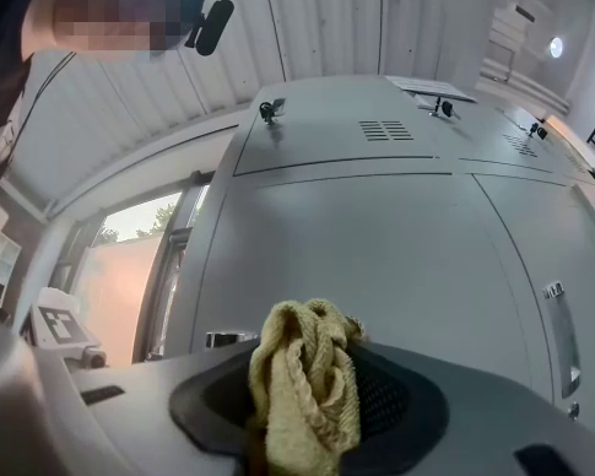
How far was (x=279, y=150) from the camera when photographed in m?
0.24

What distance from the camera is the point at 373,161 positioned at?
0.20 metres

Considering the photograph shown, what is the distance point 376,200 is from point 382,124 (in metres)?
0.17

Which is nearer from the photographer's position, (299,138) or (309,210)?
(309,210)

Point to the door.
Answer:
[398,261]

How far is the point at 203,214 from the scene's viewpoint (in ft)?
0.65

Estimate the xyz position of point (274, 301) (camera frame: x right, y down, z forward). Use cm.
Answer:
(-1.7, 4.6, 13.1)

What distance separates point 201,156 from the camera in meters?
1.49

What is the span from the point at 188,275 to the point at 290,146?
19.9 cm

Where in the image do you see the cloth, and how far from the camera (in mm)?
(303, 416), 53 mm

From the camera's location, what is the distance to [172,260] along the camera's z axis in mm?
1166

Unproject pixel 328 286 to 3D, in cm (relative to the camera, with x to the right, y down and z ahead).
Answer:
(2.2, 3.5, 12.9)

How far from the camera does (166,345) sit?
124 millimetres

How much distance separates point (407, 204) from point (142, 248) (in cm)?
184.7

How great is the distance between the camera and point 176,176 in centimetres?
162.7

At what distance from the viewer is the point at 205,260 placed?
0.16 meters

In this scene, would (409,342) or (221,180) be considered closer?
(409,342)

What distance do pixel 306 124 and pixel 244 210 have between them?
0.608ft

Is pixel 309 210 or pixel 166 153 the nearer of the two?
pixel 309 210
